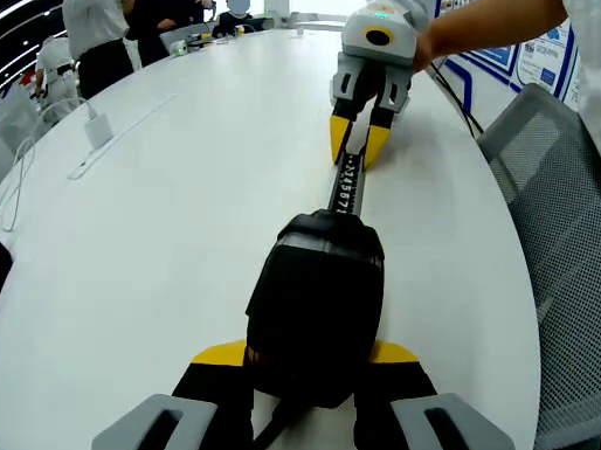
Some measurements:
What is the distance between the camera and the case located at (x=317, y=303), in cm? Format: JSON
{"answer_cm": 7.0}
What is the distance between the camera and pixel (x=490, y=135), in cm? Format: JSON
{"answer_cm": 29.2}
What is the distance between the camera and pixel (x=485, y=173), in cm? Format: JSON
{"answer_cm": 25.6}
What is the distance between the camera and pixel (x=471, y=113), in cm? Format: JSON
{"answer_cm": 207.5}
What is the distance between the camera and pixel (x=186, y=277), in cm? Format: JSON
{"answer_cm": 16.5}
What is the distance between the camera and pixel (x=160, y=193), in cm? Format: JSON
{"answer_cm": 22.4}
